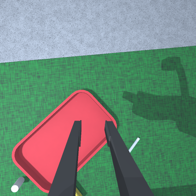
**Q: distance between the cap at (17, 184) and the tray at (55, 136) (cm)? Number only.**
15.7

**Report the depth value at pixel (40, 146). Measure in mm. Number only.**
301

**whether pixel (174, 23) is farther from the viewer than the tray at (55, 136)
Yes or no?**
Yes.

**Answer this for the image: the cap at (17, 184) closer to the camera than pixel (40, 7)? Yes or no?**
Yes.

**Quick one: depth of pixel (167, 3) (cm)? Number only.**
120.1

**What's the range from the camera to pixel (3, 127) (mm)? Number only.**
286

